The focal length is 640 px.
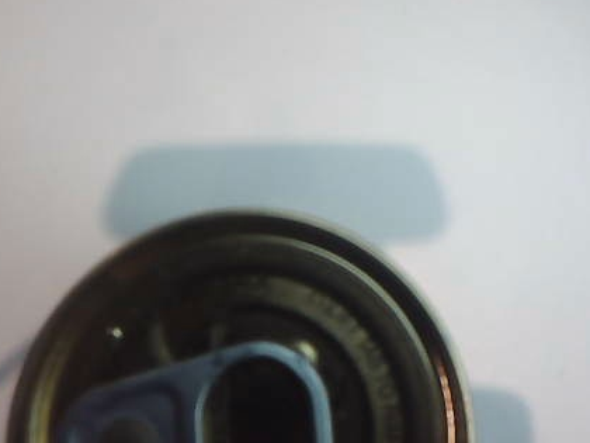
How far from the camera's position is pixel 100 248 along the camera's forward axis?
166mm

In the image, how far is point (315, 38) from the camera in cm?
17.2

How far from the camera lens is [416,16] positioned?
0.562 feet

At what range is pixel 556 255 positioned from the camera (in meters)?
0.157

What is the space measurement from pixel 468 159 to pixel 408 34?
1.50 inches

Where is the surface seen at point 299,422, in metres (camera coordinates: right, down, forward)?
(0.001, 0.024, 0.078)

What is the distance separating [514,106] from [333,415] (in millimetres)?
114

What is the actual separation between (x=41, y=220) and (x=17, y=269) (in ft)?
0.045

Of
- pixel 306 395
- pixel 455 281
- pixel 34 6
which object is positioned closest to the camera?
pixel 306 395

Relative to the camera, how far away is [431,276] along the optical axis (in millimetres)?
158

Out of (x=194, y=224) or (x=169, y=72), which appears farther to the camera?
(x=169, y=72)

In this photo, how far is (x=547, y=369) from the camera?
0.498 ft

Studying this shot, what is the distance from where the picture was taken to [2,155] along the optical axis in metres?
0.173

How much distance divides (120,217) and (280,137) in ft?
0.152

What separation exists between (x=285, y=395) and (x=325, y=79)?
109 mm

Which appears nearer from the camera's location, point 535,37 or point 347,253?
point 347,253

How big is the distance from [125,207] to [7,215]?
0.100 ft

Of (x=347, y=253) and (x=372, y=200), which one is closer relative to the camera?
(x=347, y=253)

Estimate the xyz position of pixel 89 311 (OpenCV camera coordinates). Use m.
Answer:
(-0.027, 0.012, 0.084)

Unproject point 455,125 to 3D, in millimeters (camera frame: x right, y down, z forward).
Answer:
(42, -25, 165)

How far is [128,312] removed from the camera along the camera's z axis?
0.278 feet

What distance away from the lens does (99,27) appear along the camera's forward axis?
0.583ft

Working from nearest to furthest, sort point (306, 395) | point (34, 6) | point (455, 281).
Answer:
1. point (306, 395)
2. point (455, 281)
3. point (34, 6)
